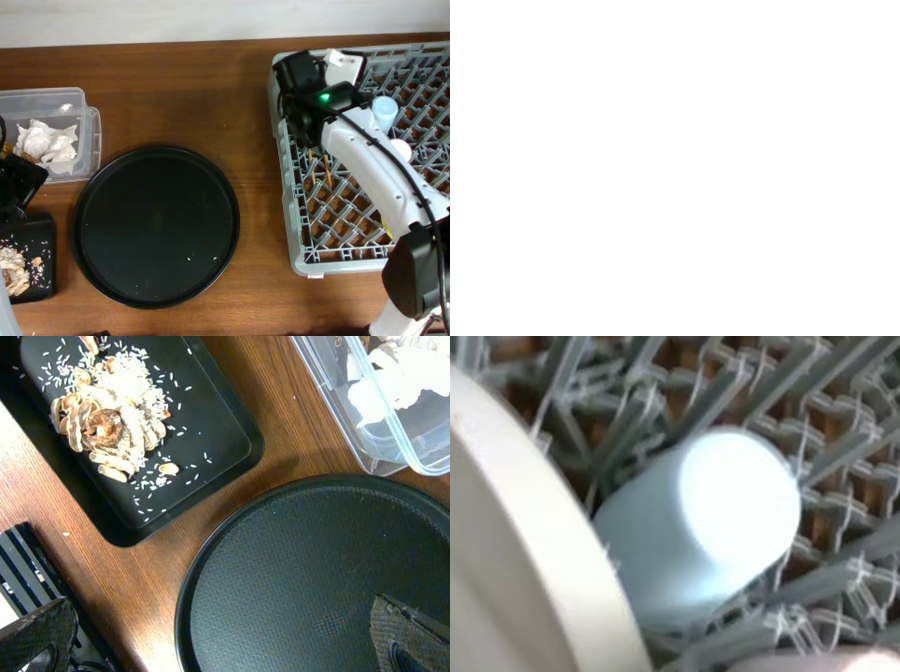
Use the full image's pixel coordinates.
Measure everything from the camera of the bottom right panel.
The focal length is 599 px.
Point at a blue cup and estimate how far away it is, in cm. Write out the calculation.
Pixel: (691, 518)
Edges: (645, 469), (747, 585)
Size in the image = √((747 - 645)² + (585 - 469)²) = 154 px
Actual size ≈ 6.2 cm
Distance from the camera = focal length × actual size / size in the image = 599 × 6.2 / 154 = 24.1 cm
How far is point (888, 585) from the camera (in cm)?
36.4
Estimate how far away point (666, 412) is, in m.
0.347
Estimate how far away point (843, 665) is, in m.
0.229
